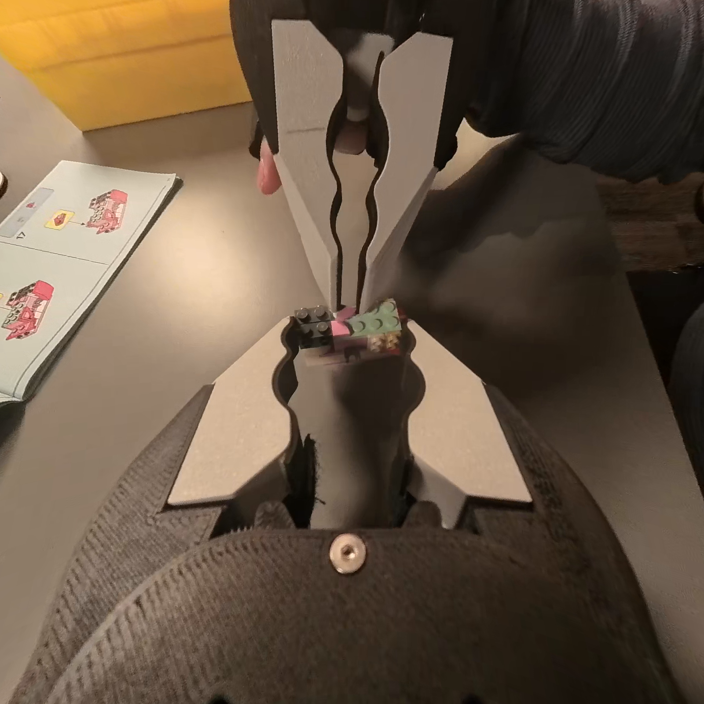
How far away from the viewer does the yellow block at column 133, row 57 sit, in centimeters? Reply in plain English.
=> The z-distance from the camera to the yellow block at column 133, row 57 is 24.0 cm.
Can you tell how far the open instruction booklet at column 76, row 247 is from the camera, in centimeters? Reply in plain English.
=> The estimated depth of the open instruction booklet at column 76, row 247 from the camera is 22.4 cm.
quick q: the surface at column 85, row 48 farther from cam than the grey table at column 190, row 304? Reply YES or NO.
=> YES.
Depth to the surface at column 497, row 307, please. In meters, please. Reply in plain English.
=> The camera is separated from the surface at column 497, row 307 by 0.184 m.
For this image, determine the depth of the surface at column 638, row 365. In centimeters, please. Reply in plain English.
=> Along the camera's viewing axis, the surface at column 638, row 365 is 16.4 cm out.
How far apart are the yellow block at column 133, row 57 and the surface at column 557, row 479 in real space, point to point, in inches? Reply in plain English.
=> The distance separating the yellow block at column 133, row 57 and the surface at column 557, row 479 is roughly 15.3 in.
